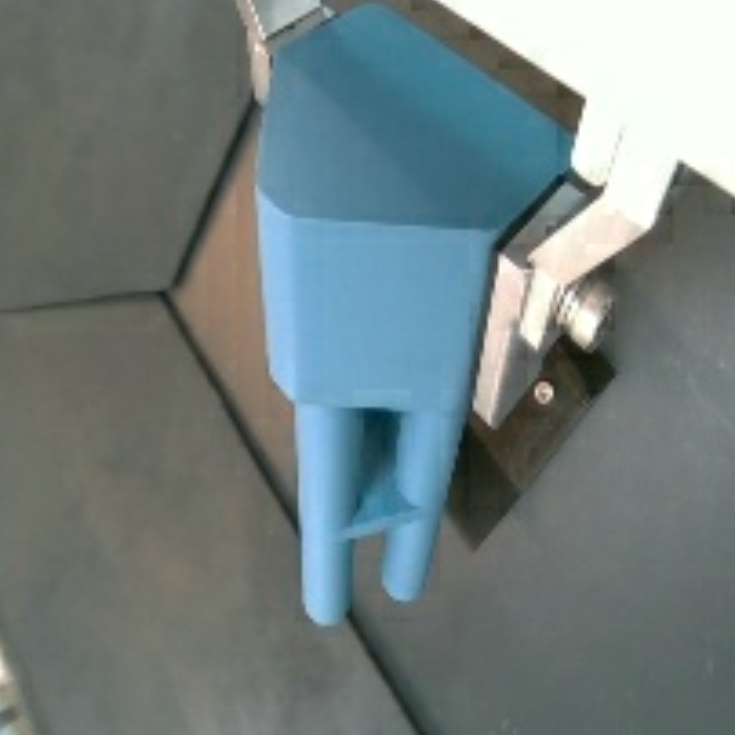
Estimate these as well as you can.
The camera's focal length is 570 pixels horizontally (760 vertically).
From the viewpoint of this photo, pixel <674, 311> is 29.9 cm away.
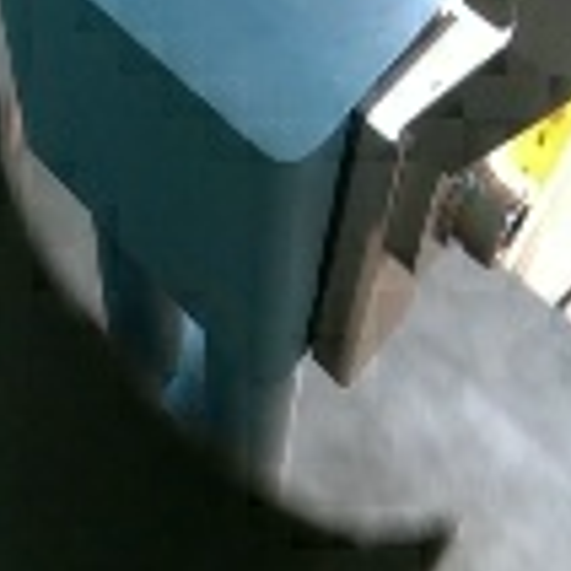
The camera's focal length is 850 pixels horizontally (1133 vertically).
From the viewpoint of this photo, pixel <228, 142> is 11.0 cm away.
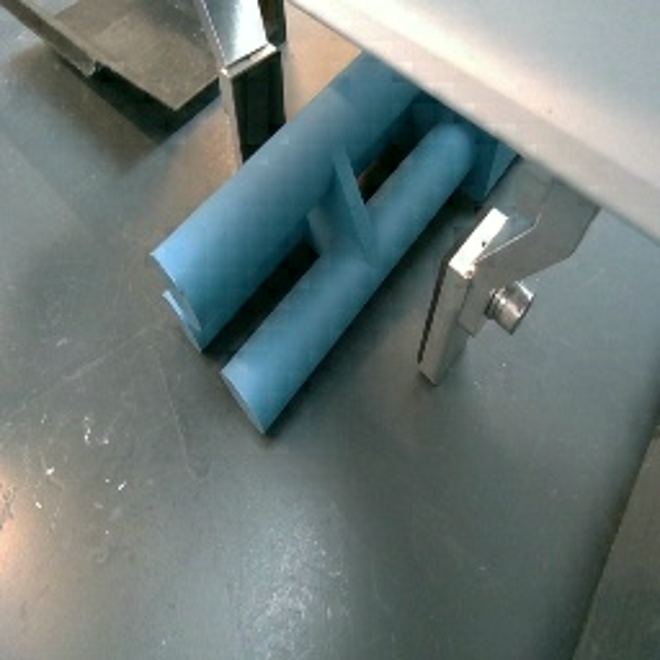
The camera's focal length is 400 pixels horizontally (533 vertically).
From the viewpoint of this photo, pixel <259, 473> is 12.0 cm away.
